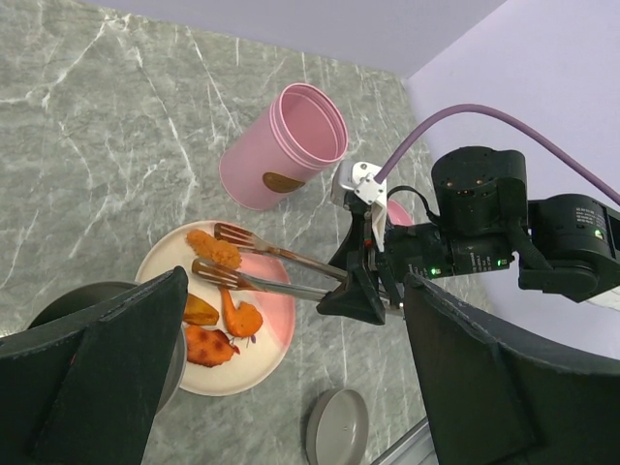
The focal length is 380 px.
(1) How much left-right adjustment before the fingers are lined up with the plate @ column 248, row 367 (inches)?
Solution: left 2.7 in
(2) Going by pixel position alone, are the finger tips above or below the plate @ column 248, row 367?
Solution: above
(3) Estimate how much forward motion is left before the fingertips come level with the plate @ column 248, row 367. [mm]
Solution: 85 mm
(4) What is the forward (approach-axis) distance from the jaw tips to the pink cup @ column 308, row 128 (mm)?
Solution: 361 mm
